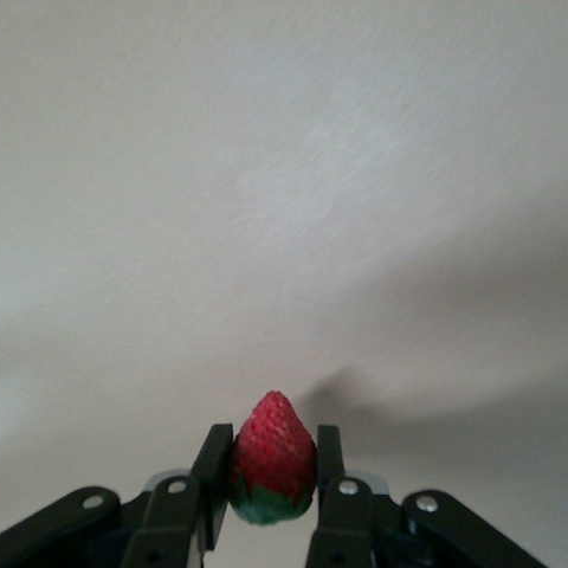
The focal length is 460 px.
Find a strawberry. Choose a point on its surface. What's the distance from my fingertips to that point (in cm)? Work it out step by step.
Where the fingertips would meet: pixel (276, 452), depth ≈ 16.4 cm
Strawberry: pixel (272, 473), depth ≈ 13.3 cm
Forward = object depth - fingertip depth = 13.3 - 16.4 = -3.1 cm
Right of the fingertips ≈ 0.1 cm
Down from the fingertips ≈ -0.5 cm
Straight-line distance = sqrt(forward^2 + right^2 + down^2) = sqrt((-3.1)^2 + 0.1^2 + (-0.5)^2) = 3.1 cm
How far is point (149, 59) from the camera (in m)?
0.19
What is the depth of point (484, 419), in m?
0.17
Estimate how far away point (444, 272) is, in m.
0.17
